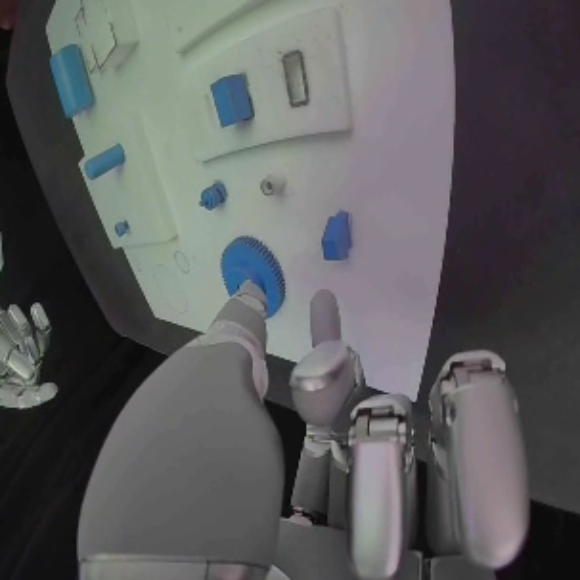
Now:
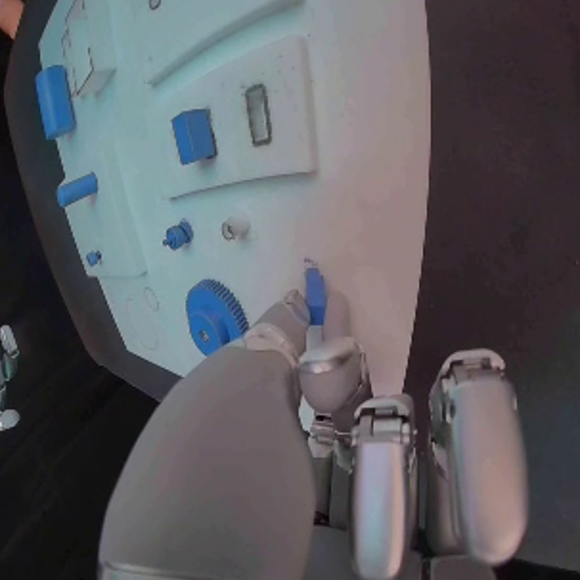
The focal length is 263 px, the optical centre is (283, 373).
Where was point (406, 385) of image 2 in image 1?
[435, 327]
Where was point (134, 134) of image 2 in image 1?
[163, 103]
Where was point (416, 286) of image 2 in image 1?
[443, 233]
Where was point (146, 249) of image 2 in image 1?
[177, 214]
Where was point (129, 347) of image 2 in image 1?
[156, 313]
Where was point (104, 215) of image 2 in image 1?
[132, 184]
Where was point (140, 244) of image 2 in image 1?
[171, 209]
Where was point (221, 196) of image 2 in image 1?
[256, 155]
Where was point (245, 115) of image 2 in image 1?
[283, 79]
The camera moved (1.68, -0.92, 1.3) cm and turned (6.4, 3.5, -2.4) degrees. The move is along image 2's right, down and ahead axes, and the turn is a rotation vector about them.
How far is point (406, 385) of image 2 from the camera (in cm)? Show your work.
In image 1: (435, 327)
Lens distortion: too large to triangulate
Estimated depth ≈ 16.0 cm
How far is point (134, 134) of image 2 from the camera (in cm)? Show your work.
In image 1: (163, 103)
Lens distortion: too large to triangulate
Estimated depth ≈ 14.6 cm
